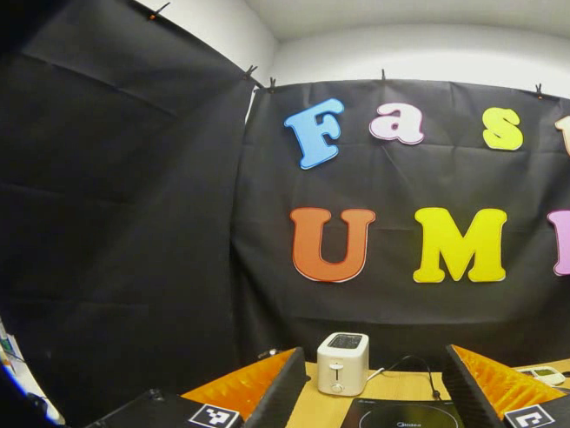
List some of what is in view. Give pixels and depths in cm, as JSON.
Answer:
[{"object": "white toaster", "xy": [342, 363], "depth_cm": 57.4}]

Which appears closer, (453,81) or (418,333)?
(418,333)

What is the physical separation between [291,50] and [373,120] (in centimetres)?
146.0

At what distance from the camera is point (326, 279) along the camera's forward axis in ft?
3.098

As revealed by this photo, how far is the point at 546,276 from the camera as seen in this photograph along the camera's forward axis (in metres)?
0.617

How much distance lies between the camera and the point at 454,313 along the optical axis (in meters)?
0.740

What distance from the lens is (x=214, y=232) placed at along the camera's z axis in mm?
1000

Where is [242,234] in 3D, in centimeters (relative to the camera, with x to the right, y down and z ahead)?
(-16.7, 8.6, 107.4)

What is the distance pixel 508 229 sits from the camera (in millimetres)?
733

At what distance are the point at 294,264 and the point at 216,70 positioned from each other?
962 millimetres

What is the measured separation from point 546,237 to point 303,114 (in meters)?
1.138

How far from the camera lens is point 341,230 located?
968mm

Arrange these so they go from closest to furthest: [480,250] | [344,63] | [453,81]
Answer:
[480,250] → [453,81] → [344,63]

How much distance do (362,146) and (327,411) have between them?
1.000 m

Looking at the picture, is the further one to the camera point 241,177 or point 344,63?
point 344,63

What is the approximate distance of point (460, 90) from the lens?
922 mm

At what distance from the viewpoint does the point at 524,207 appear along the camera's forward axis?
2.364ft

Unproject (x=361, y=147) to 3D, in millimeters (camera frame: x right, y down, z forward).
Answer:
(279, -294, 1016)
